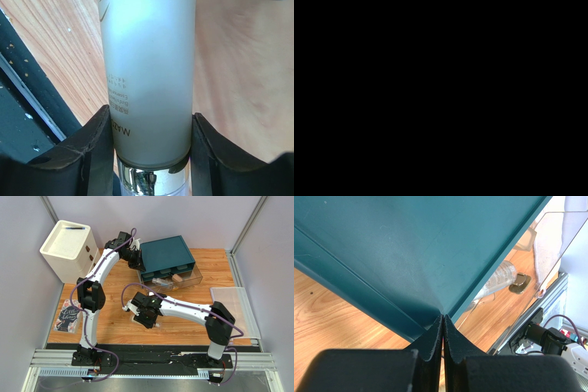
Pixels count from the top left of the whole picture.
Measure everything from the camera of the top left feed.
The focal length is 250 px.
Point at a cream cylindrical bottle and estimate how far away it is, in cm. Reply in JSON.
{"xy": [149, 46], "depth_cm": 9.7}
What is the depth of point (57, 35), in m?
0.18
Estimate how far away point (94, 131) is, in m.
0.10
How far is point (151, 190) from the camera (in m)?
0.12
